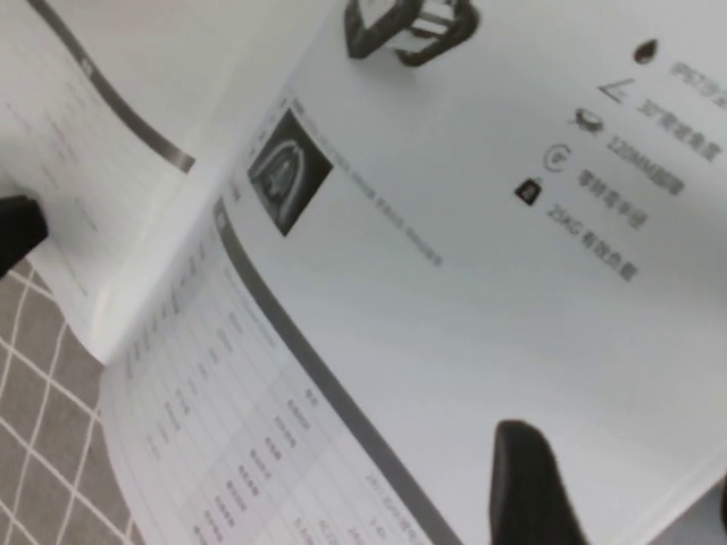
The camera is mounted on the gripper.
Along the camera's viewing axis, the spot at pixel [673, 401] is 0.16 metres out.
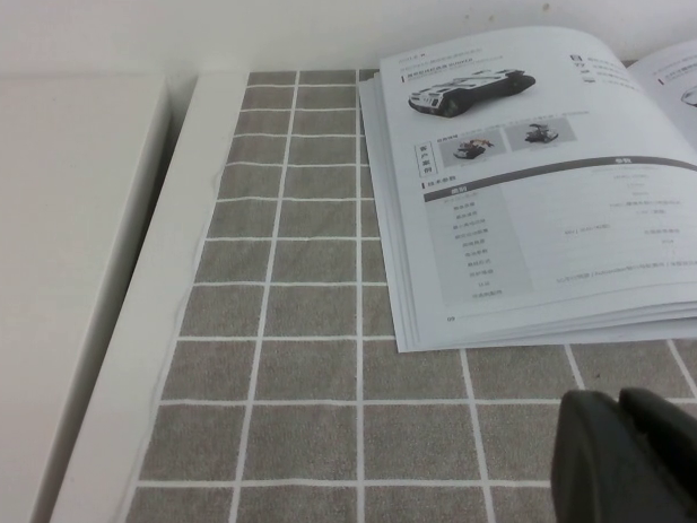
Along the camera's viewing axis, the spot at pixel [331, 474] is 0.28 metres out.
